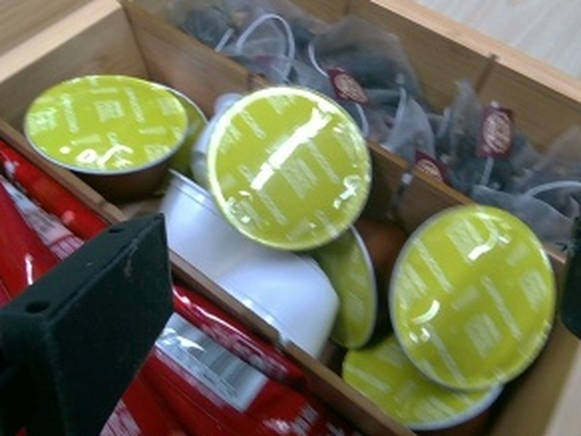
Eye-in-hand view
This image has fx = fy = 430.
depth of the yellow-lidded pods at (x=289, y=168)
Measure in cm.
Around 13.9 cm
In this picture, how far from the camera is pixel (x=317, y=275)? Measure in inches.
Around 5.8 in
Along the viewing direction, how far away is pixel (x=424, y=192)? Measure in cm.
Around 14.6 cm
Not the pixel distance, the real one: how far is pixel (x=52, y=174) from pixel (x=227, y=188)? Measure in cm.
Around 6.1 cm
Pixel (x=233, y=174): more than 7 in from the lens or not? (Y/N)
N
